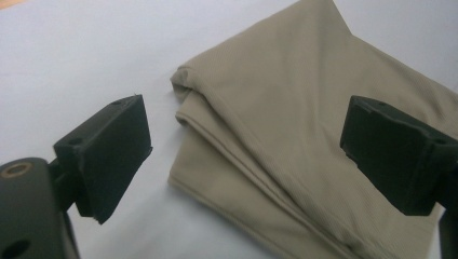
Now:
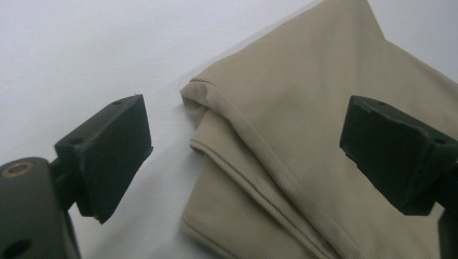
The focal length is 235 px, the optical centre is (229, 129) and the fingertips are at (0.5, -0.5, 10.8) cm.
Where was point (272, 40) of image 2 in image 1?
[247, 38]
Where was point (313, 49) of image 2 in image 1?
[281, 43]
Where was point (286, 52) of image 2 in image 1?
[258, 46]
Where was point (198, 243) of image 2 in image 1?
[183, 193]
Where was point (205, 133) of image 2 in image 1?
[189, 108]
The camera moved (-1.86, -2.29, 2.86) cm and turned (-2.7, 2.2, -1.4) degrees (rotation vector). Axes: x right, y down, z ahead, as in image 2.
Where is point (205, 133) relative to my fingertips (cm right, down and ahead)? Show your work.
Same point in image 1: (189, 108)
Lens distortion: small
Corrected for the turn = (189, 108) rotated by (2.7, -2.2, 1.4) degrees = (180, 95)
Disparity in y = 95 − 133 = -38 px
Pixels from centre = 95 − 129 = -34 px
Depth = (focal length × move down − pixels from centre × move ahead) / disparity = (235 × (-2.29) − (-34) × 2.86) / (-38) = (-538.15 − (-97.24)) / (-38) = -440.91 / (-38) = 11.6 cm
Right of the camera = (x − centre x) × depth / focal length = (205 − 229) × 11.6 / 235 = -1.2 cm
Down from the camera = (y − centre y) × depth / focal length = (133 − 129) × 11.6 / 235 = 0.2 cm
From the fingertips = (right, down, depth) − fingertips = (-1.2, 0.2, 11.6) − (0.5, -0.5, 10.8) = (-1.7, 0.7, 0.8) cm
If I closed now, would that point be between the fingertips? maybe
